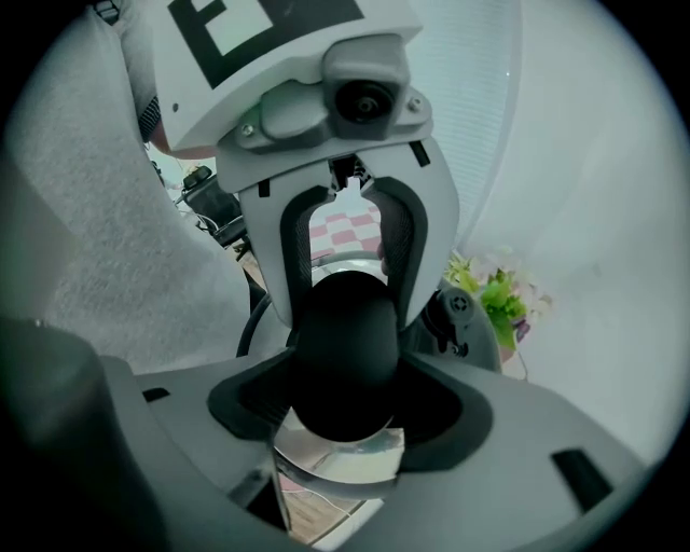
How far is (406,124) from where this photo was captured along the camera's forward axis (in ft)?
0.213

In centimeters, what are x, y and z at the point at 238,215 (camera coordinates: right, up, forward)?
(-119.7, 62.8, 154.8)

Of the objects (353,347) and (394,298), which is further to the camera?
(394,298)

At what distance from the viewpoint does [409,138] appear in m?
0.072

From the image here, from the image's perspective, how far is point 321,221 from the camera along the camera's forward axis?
24.36 inches

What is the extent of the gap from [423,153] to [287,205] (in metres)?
0.085

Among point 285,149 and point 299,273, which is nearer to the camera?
point 285,149

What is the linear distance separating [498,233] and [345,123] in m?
0.721

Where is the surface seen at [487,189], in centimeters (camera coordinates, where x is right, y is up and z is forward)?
(48.4, 28.7, 42.5)

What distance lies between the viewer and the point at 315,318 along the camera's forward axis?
3.72 inches

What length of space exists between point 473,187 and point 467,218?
0.438 ft

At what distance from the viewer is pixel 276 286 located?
10.5cm

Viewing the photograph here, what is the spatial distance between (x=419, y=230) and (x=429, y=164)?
40mm

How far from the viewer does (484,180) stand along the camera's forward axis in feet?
1.370

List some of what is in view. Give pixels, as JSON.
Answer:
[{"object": "steel lid", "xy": [346, 461]}]

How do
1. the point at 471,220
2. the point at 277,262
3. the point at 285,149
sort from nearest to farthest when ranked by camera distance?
the point at 285,149, the point at 277,262, the point at 471,220

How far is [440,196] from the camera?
3.31 inches

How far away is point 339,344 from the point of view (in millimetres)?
82
